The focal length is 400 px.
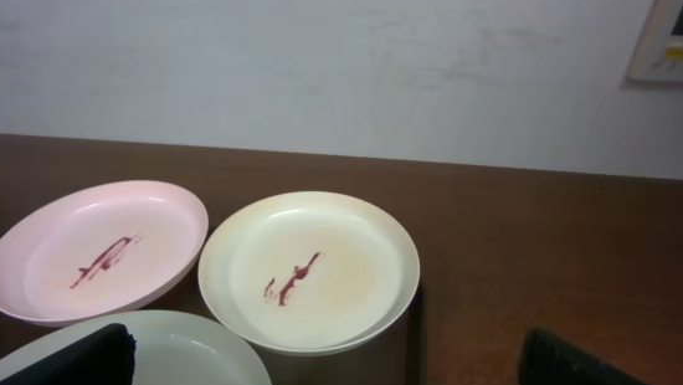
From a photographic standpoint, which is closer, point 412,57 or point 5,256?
point 5,256

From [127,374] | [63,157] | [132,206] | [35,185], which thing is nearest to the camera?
[127,374]

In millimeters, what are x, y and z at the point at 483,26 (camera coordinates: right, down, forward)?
(188, -220, 544)

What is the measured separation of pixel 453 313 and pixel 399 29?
383 mm

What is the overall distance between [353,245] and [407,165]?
0.864 feet

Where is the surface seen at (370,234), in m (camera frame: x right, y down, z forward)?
(0.028, 0.040, 0.393)

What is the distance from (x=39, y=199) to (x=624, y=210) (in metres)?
0.732

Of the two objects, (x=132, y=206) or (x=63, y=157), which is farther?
(x=63, y=157)

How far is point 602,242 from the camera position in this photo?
17.93 inches

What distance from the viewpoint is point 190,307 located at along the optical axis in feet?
1.084

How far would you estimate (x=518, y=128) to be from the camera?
0.602 meters

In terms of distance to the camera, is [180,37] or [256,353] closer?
[256,353]

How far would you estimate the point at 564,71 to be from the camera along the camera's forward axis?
1.848 ft

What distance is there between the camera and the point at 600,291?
1.253 feet

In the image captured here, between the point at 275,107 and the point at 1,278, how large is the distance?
0.393 m

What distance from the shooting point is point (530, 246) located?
44.2 cm

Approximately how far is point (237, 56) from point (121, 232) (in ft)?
1.010

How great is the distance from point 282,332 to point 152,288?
0.121 m

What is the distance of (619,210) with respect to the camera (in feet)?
1.721

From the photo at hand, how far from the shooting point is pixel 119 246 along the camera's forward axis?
37.6 centimetres

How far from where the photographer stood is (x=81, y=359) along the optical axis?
0.240 feet

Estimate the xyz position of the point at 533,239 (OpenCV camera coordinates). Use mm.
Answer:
(213, 52, 455)

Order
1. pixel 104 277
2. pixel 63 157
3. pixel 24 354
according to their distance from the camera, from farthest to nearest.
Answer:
1. pixel 63 157
2. pixel 104 277
3. pixel 24 354
